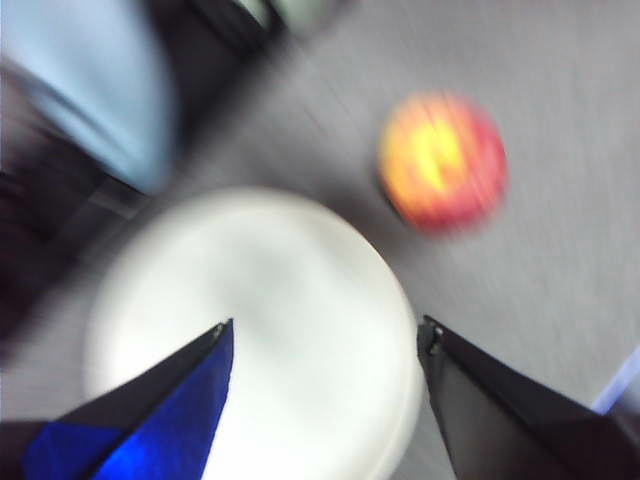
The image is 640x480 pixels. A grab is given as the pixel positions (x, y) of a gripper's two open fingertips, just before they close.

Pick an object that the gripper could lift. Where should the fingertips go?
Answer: [[116, 262], [167, 310]]

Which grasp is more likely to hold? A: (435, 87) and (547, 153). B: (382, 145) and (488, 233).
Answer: B

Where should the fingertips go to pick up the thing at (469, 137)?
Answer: [[370, 168], [513, 186]]

